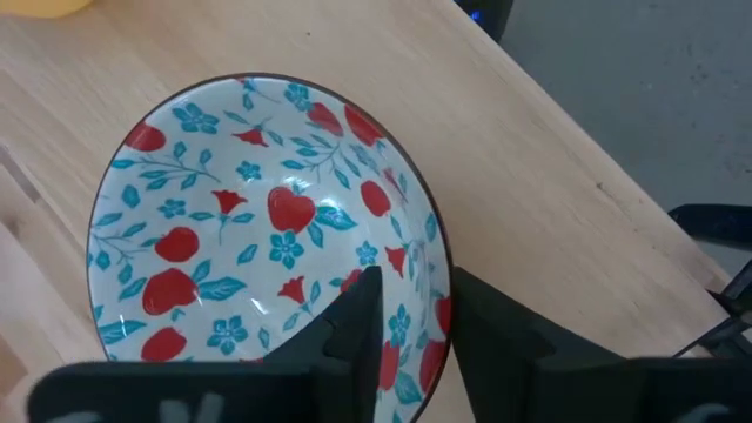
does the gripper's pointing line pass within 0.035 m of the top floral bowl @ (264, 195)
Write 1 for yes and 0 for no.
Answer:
0
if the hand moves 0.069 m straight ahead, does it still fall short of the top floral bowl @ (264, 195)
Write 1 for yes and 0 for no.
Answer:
0
